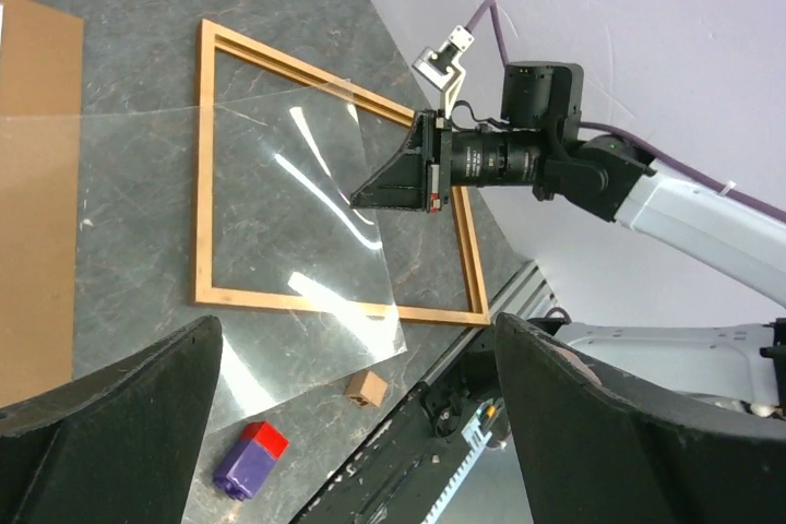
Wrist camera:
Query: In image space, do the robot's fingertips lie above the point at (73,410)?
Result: yes
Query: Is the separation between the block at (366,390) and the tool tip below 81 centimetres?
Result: yes
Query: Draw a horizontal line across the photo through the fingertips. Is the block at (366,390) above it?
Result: no
